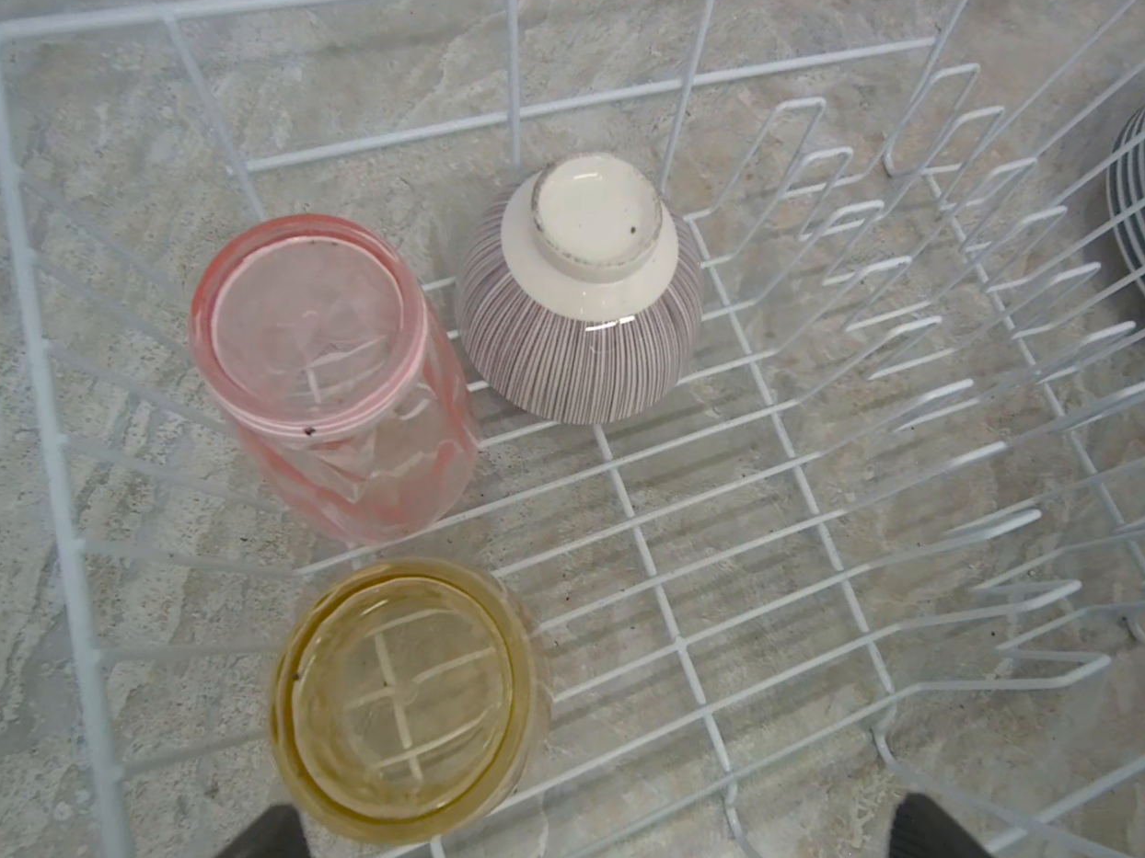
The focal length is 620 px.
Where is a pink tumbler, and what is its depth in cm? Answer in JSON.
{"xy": [328, 362], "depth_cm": 17.2}
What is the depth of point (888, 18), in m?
0.404
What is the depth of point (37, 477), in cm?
25.8
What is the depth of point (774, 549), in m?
0.294
